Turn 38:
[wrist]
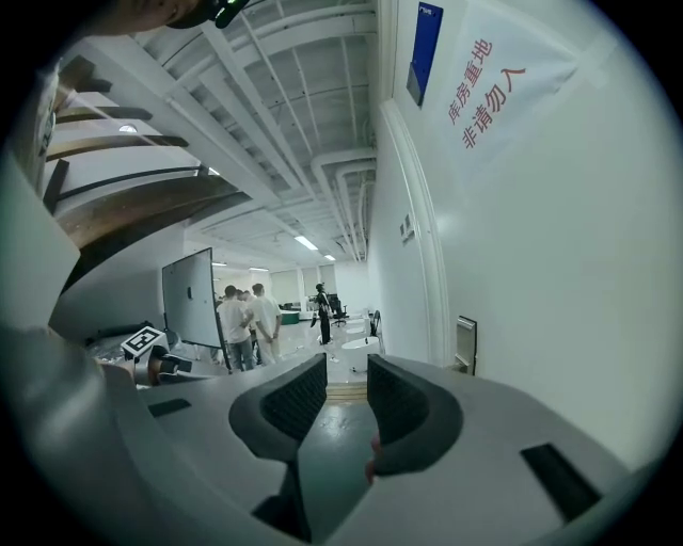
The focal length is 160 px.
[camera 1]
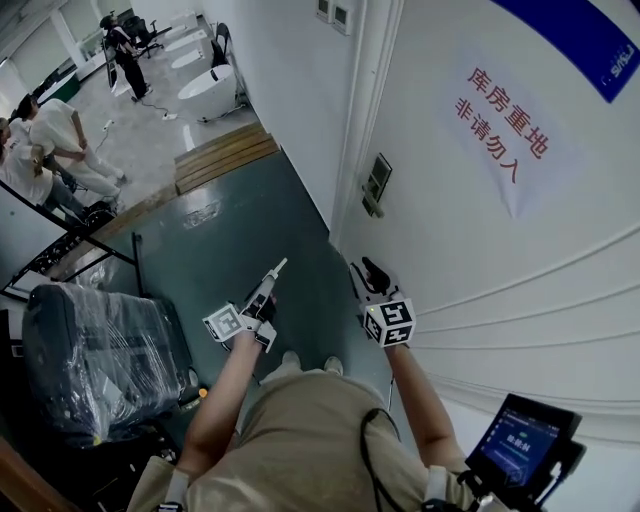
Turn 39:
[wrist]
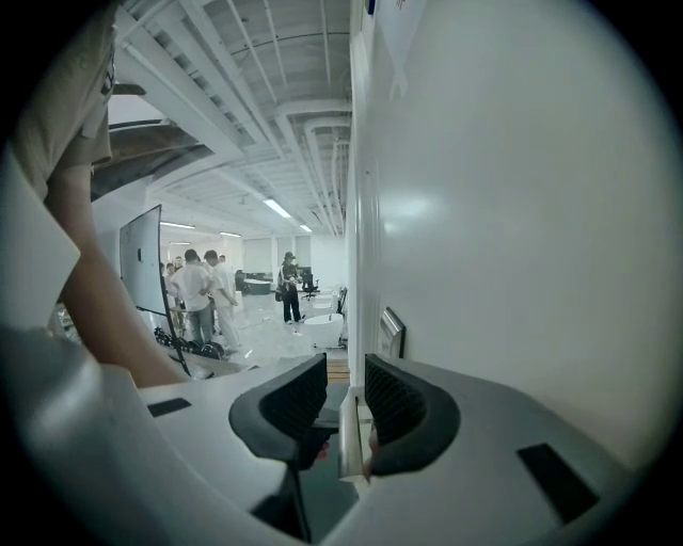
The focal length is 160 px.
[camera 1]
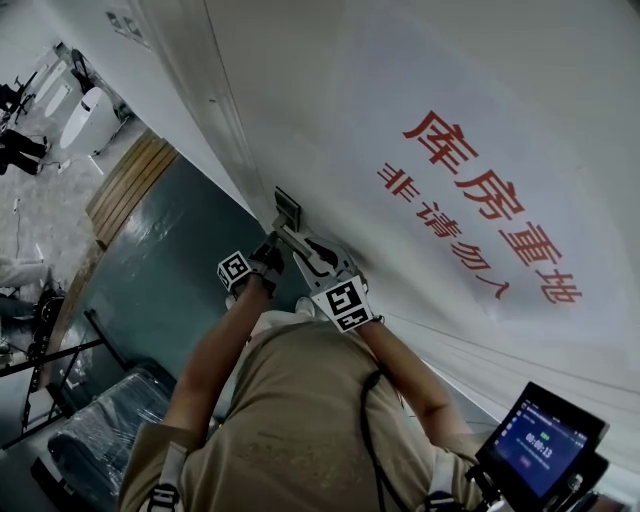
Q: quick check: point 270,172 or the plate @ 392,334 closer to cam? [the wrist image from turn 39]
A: Depth-wise, of point 270,172 and the plate @ 392,334, the nearer is the plate @ 392,334.
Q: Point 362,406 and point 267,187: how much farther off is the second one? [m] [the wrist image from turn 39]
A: Point 267,187 sits deeper in the scene than point 362,406, by 2.35 m.
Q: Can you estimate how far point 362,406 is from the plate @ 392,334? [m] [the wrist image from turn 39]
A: A string stretched from the plate @ 392,334 to point 362,406 would measure 0.12 m.
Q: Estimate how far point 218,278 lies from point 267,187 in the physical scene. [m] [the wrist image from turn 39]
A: Point 267,187 and point 218,278 are 1.79 m apart.
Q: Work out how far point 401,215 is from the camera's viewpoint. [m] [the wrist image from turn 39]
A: The range from the camera to point 401,215 is 0.17 m.
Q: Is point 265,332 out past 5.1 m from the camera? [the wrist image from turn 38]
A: No.
